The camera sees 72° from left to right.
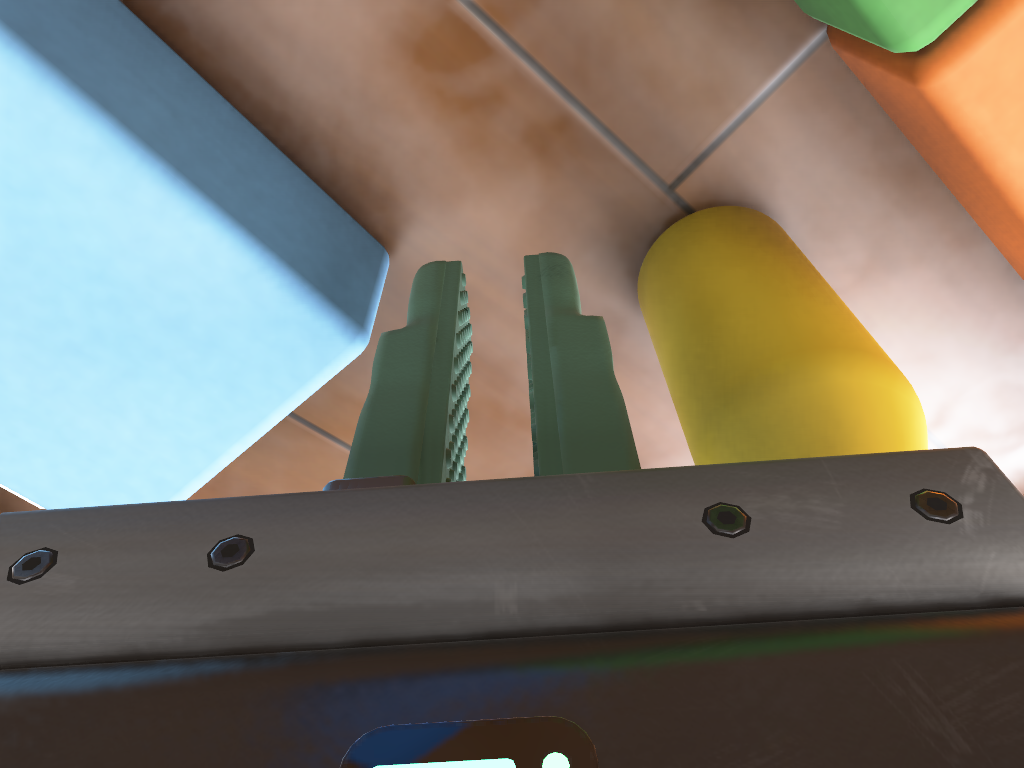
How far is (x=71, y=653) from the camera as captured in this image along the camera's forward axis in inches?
2.55

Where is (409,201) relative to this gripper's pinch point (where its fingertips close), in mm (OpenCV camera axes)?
(-26, -33, 43)

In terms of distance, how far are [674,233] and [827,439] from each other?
0.090 meters

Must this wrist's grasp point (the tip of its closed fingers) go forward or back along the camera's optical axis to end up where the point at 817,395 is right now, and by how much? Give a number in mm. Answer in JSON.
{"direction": "back", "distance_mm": 26}

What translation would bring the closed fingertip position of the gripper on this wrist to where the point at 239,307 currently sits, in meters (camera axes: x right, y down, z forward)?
(-0.059, 0.003, 0.000)

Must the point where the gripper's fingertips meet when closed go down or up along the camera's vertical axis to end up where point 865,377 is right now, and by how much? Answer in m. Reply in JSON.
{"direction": "down", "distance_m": 0.019}

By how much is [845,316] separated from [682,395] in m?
0.039

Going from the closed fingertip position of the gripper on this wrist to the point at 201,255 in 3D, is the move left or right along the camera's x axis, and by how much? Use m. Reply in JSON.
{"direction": "left", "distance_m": 0.064}

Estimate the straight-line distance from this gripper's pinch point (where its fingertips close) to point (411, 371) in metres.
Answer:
0.048

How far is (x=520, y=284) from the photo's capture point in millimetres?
222

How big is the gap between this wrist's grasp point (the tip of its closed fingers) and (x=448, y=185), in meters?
0.056

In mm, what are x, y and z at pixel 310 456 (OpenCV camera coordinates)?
(-74, 27, 260)

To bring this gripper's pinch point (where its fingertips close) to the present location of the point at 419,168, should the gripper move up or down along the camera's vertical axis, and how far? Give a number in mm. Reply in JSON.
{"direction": "up", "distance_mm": 40}

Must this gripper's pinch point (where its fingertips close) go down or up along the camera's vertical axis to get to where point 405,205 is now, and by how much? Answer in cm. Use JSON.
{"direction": "up", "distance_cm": 3.2}

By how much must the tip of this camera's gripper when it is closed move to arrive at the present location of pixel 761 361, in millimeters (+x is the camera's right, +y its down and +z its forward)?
(55, 15, -17)

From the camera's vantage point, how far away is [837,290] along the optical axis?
0.740 ft

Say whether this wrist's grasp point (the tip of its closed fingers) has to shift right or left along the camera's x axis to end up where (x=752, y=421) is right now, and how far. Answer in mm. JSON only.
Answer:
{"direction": "right", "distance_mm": 51}

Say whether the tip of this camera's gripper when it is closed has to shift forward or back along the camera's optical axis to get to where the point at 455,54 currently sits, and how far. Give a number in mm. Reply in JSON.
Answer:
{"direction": "forward", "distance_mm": 20}

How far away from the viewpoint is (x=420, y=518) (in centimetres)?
7.5
